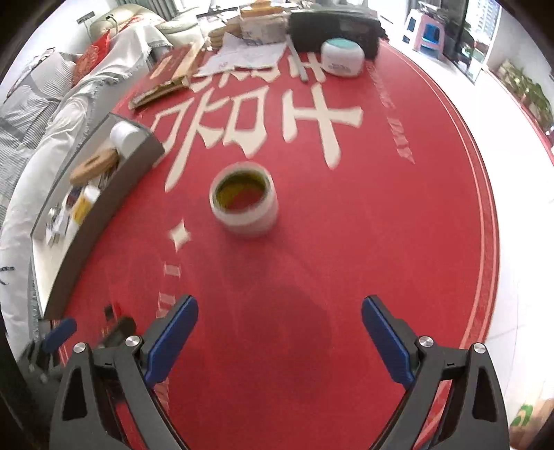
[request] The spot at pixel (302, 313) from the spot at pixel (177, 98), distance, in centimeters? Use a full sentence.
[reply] Measured point to point, the spot at pixel (302, 313) and the spot at pixel (177, 98) are 36.1 centimeters apart.
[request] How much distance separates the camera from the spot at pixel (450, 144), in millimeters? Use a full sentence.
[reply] The depth of the spot at pixel (450, 144) is 185 millimeters.
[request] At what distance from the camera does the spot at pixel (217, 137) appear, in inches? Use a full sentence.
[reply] In camera coordinates, the spot at pixel (217, 137) has a depth of 8.5 inches.
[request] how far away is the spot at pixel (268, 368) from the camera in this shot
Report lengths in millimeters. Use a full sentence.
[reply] Measured from the camera, the spot at pixel (268, 368) is 135 millimeters away.
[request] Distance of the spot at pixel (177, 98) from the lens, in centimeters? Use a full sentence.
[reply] Looking through the camera, the spot at pixel (177, 98) is about 26.9 centimeters away.
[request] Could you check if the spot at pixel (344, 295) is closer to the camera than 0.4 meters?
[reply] yes
